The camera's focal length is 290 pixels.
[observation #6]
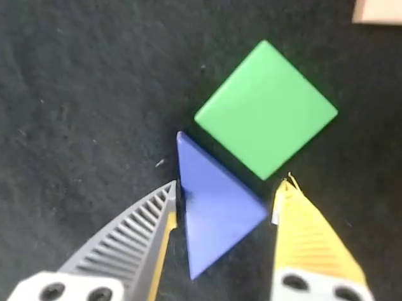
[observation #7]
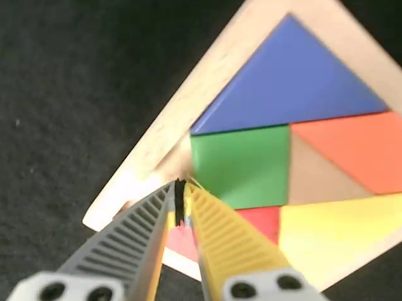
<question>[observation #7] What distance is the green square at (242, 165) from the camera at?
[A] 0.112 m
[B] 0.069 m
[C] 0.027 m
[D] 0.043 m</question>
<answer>[A] 0.112 m</answer>
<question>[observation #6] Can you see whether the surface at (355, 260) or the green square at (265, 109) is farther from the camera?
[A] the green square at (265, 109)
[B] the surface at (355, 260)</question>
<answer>[B] the surface at (355, 260)</answer>
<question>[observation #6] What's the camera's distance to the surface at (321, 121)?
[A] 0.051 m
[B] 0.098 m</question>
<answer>[B] 0.098 m</answer>
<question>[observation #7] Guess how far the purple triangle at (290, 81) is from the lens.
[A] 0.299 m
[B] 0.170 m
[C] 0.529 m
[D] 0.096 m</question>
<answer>[D] 0.096 m</answer>
